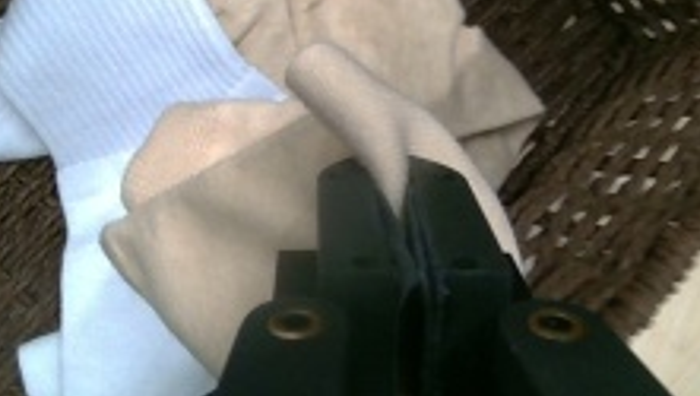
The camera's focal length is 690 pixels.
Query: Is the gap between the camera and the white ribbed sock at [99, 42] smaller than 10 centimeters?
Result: No
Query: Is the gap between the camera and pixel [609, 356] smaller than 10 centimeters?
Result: Yes
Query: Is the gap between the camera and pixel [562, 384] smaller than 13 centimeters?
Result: Yes
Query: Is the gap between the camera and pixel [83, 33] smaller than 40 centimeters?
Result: Yes
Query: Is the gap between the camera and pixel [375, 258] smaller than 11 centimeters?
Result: Yes
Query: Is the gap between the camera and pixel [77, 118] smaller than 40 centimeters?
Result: Yes
